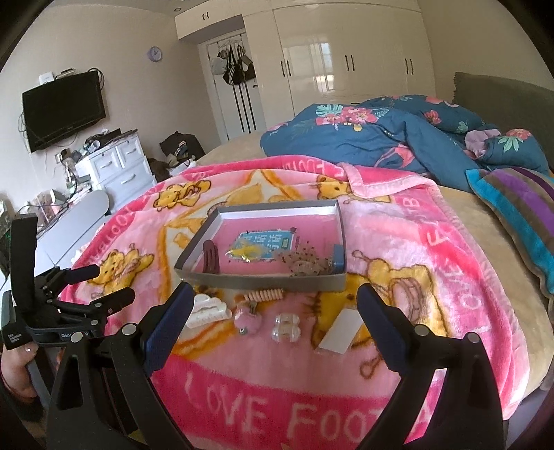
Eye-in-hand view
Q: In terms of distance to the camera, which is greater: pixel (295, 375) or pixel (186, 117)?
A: Pixel (186, 117).
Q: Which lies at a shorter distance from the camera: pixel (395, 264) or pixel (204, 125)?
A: Pixel (395, 264).
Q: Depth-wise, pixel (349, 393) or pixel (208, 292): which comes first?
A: Pixel (349, 393).
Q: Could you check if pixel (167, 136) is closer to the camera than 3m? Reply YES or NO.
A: YES.
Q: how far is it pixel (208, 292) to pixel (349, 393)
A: 0.276m.
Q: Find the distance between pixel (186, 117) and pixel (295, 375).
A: 3.092m.
